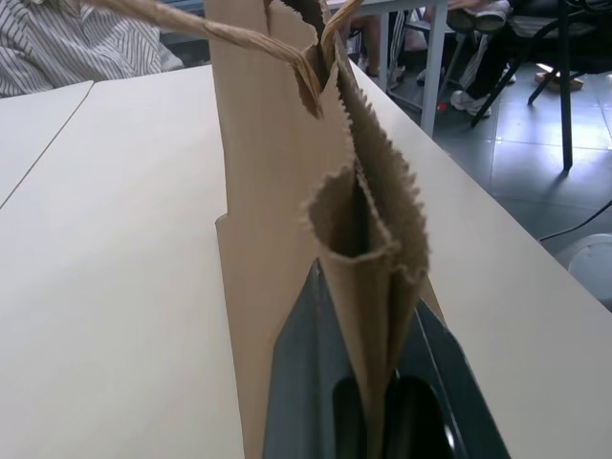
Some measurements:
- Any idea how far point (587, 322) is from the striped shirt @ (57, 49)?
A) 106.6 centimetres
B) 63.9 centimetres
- A)
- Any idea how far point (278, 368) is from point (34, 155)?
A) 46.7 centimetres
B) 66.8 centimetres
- A)
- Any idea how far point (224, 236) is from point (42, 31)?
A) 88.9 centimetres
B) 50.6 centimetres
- A)
